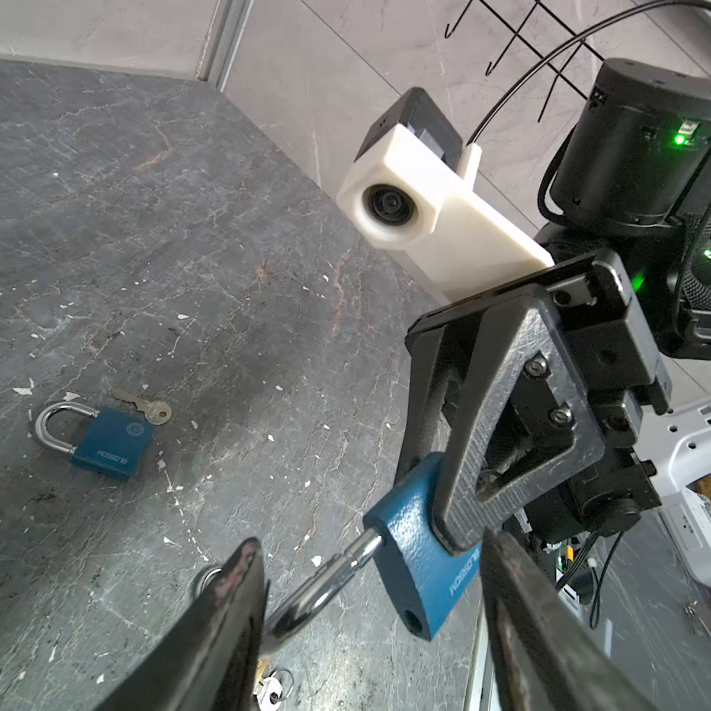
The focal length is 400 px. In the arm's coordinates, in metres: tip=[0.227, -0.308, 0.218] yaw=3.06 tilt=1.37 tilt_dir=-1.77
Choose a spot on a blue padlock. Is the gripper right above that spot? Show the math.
Blue padlock: pixel (115, 440)
Going straight down, the gripper lands at: (353, 582)
Error right in the picture ≈ -0.084 m
Error up in the picture ≈ 0.119 m
Picture right, in the arm's axes = (cos(yaw), sin(yaw)) = (cos(3.06), sin(3.06)) = (-0.997, 0.082)
Picture up, in the arm's axes = (-sin(yaw), cos(yaw)) = (-0.082, -0.997)
Move = error right * picture right + error up * picture up = -0.084 * (-0.997, 0.082) + 0.119 * (-0.082, -0.997) = (0.074, -0.126) m
Goal = tip + move = (0.227, -0.308) + (0.074, -0.126) = (0.301, -0.434) m
Distance to move = sqrt(0.074^2 + (-0.126)^2) = 0.146 m
Lined up (within 0.02 m)? 0.146 >= 0.02, so no
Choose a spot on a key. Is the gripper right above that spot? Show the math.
Key: pixel (154, 408)
Going straight down, the gripper lands at: (353, 582)
Error right in the picture ≈ -0.073 m
Error up in the picture ≈ 0.157 m
Picture right, in the arm's axes = (cos(yaw), sin(yaw)) = (cos(3.06), sin(3.06)) = (-0.997, 0.082)
Picture up, in the arm's axes = (-sin(yaw), cos(yaw)) = (-0.082, -0.997)
Move = error right * picture right + error up * picture up = -0.073 * (-0.997, 0.082) + 0.157 * (-0.082, -0.997) = (0.060, -0.163) m
Goal = tip + move = (0.227, -0.308) + (0.060, -0.163) = (0.287, -0.471) m
Distance to move = sqrt(0.060^2 + (-0.163)^2) = 0.174 m
Lined up (within 0.02 m)? 0.174 >= 0.02, so no
